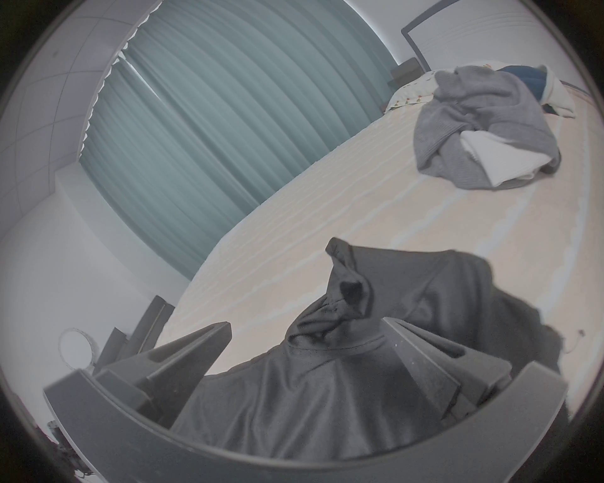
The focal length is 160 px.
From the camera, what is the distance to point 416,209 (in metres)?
0.187

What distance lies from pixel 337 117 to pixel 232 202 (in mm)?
1153

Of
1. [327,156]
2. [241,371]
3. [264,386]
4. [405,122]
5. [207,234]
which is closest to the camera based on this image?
[264,386]

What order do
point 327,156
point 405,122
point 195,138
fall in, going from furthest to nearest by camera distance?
1. point 195,138
2. point 327,156
3. point 405,122

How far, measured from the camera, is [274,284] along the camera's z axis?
28.4cm

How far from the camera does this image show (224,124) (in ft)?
3.454

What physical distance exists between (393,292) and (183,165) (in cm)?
175.6

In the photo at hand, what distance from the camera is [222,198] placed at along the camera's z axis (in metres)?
1.411

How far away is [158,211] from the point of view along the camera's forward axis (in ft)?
4.680

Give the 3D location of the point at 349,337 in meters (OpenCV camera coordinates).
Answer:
(0.040, 0.082, 0.125)

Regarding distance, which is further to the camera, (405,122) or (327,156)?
(327,156)

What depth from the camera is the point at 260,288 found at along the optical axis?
0.306 m

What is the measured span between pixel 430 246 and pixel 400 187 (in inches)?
5.52

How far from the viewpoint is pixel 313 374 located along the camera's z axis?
0.386 feet

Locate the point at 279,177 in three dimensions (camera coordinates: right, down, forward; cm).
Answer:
(-19.5, -54.1, 132.0)

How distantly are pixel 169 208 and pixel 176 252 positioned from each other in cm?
63.8

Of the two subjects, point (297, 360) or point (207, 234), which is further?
point (207, 234)

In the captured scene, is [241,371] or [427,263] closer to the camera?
[427,263]

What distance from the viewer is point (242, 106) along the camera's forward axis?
0.986 metres

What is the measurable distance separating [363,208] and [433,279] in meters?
0.186

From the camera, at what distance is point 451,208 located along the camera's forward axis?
149mm

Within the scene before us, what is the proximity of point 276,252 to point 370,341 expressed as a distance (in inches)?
11.34

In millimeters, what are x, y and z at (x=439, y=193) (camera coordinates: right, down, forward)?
(185, -64, 173)
